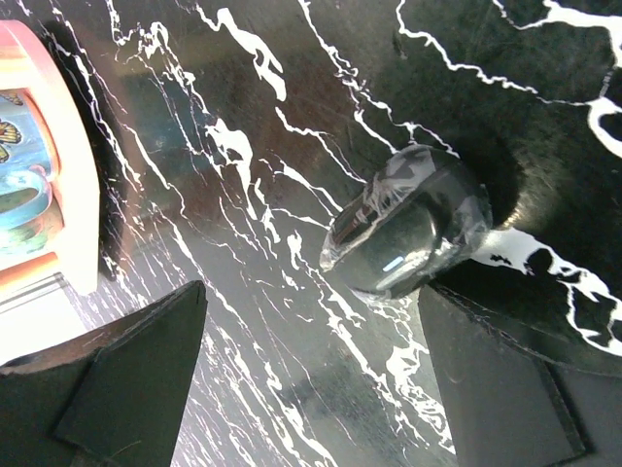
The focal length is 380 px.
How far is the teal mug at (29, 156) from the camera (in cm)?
32.2
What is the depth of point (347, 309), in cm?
19.1
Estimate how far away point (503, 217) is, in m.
0.119
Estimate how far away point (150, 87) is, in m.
0.240
